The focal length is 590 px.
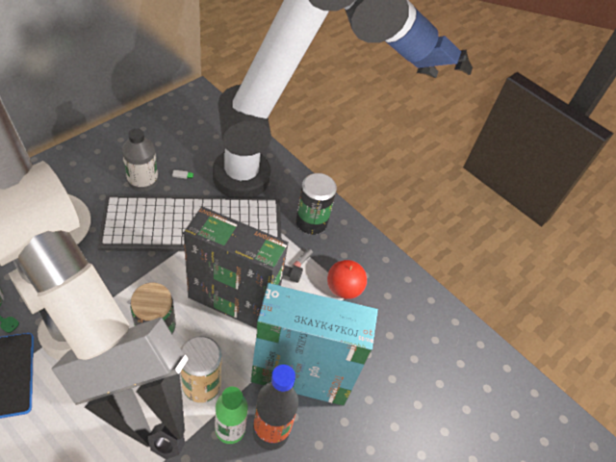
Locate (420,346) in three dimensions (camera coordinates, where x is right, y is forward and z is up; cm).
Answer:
(20.3, 109.6, -21.1)

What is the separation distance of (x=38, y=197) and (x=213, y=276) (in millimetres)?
505

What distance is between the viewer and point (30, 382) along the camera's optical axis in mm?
952

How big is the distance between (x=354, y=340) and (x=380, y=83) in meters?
2.065

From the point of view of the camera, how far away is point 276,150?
1.346m

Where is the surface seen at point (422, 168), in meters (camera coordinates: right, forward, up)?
(0.457, 2.423, 0.250)

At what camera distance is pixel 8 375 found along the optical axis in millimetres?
953

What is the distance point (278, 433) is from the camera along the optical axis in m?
0.885

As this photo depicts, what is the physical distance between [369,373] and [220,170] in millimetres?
514

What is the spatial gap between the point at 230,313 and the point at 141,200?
1.037ft

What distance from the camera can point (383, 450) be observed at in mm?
975

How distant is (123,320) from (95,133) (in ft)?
2.825

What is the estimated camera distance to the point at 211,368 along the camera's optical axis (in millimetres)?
890

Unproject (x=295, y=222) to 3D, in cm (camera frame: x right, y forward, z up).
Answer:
(-2.7, 123.0, 1.7)

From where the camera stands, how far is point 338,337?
2.745ft

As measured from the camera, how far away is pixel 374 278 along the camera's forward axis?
3.846ft

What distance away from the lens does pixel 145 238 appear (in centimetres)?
113.9

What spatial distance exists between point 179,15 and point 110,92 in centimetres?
23.3
